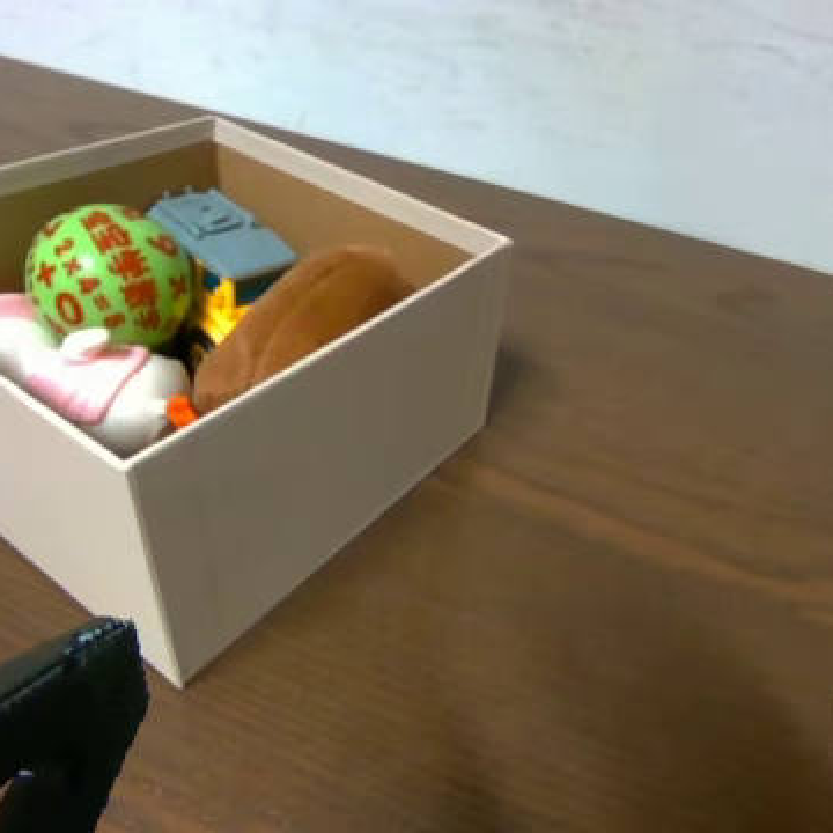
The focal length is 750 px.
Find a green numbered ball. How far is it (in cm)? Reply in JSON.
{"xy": [107, 262], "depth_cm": 29.7}
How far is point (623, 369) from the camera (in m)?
0.43
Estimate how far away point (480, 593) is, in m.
0.30
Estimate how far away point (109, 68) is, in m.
0.69
